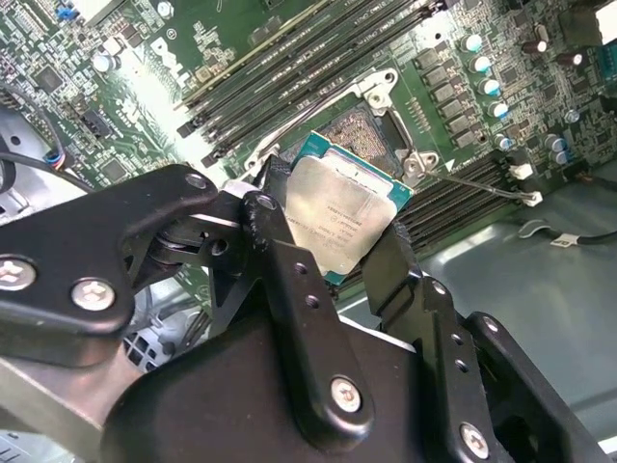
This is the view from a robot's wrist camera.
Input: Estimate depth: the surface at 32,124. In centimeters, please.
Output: Around 22.4 centimeters
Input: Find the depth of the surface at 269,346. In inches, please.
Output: Around 2.9 inches
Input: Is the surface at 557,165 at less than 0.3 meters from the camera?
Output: Yes
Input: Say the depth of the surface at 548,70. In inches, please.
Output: Around 8.4 inches
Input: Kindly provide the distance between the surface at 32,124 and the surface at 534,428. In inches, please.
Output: Around 10.9 inches
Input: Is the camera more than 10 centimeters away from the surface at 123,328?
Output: No
